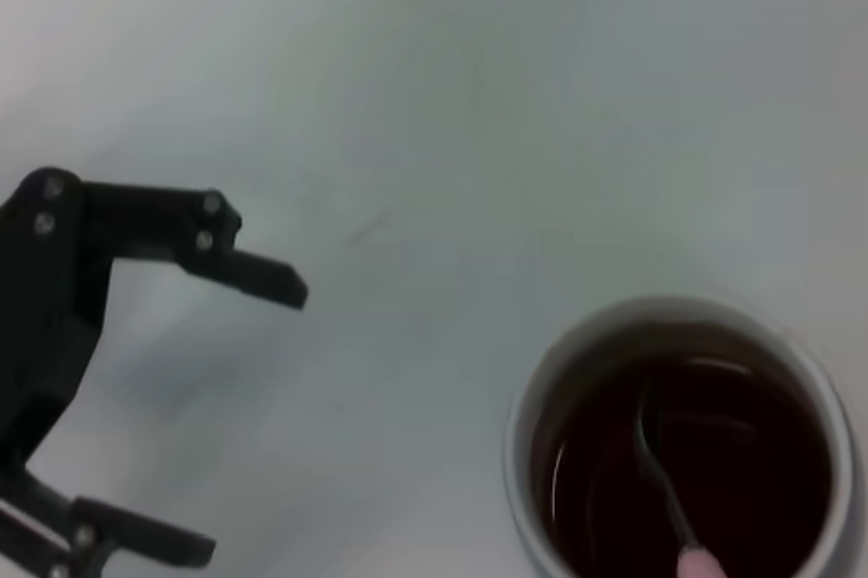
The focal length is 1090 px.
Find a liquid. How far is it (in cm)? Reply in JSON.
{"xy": [742, 450], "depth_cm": 32.0}
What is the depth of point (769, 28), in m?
0.39
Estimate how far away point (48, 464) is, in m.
0.38
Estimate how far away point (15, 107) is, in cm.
45.4
